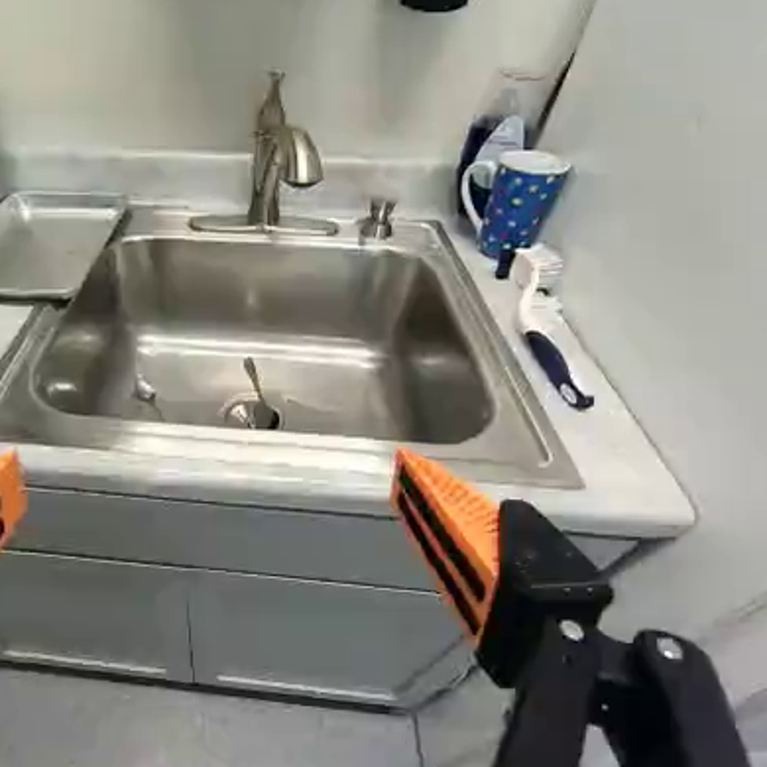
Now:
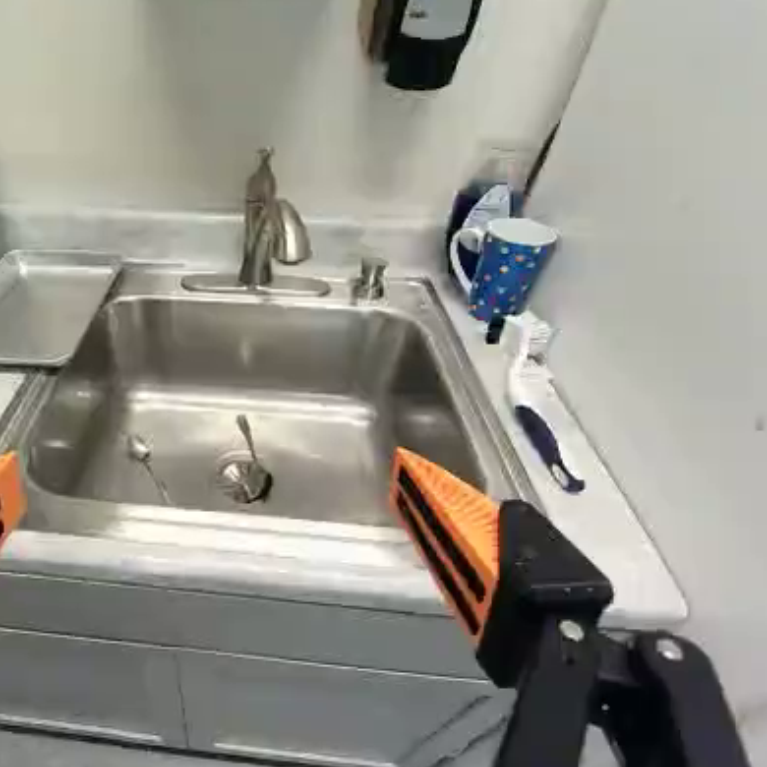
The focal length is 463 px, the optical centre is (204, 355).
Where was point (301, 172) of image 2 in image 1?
[312, 104]
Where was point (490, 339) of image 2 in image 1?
[500, 275]
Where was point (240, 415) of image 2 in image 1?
[247, 359]
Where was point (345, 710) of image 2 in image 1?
[349, 636]
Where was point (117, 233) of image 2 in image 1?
[122, 174]
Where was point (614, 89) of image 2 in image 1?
[632, 9]
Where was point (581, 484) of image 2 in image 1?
[589, 401]
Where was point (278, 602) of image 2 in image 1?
[288, 513]
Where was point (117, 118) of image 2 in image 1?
[122, 51]
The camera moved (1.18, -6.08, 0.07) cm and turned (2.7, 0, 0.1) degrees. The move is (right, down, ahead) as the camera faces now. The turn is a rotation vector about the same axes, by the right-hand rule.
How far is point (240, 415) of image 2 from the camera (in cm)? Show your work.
Match in image 1: (247, 359)
Lens distortion: small
Without the rotation = (247, 359) rotated by (-2.7, 0, -0.1) degrees = (247, 381)
Disparity in y = 381 − 415 = -34 px
Pixels from centre = 381 − 355 = 26 px
Depth = (focal length × move down − pixels from centre × move ahead) ÷ disparity = (463 × (-6.08) − 26 × 0.07) ÷ (-34) = (-2815.04 − 1.82) ÷ (-34) = -2816.86 ÷ (-34) = 82.8 cm
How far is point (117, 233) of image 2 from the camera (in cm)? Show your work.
Match in image 1: (122, 174)
Lens distortion: small
Without the rotation = (122, 174) rotated by (-2.7, 0, -0.1) degrees = (123, 199)
Disparity in y = 199 − 233 = -34 px
Pixels from centre = 199 − 355 = -156 px
Depth = (focal length × move down − pixels from centre × move ahead) ÷ disparity = (463 × (-6.08) − (-156) × 0.07) ÷ (-34) = (-2815.04 − (-10.92)) ÷ (-34) = -2804.12 ÷ (-34) = 82.5 cm
